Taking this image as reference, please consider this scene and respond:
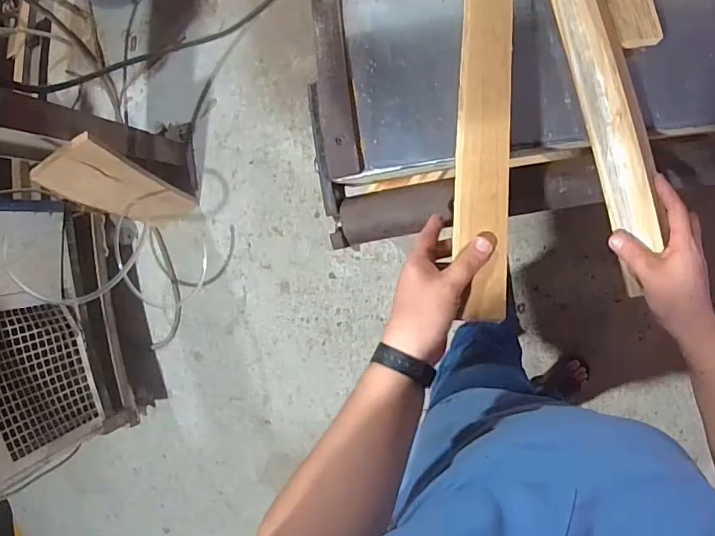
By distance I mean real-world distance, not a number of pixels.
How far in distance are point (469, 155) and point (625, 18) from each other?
25.1 centimetres

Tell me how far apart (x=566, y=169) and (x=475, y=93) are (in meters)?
0.16

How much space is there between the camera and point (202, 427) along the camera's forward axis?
1.62 m

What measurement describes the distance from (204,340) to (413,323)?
127.7cm

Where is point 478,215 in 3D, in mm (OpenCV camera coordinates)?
(111, -48, 468)

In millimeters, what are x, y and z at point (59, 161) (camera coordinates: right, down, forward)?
(-675, -218, 986)

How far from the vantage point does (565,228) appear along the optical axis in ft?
4.31

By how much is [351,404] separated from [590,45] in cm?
42.1

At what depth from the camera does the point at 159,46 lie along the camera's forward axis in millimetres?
1548

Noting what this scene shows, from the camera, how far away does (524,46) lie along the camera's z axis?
54.8cm

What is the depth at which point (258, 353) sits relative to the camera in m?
1.54

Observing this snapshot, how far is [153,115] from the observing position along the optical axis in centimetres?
157.1

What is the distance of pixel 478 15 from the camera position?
1.573 feet

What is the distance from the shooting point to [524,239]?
132.9cm

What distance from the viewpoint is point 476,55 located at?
47.8 centimetres

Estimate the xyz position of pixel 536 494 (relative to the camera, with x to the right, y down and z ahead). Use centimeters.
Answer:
(10.6, 14.6, 29.4)
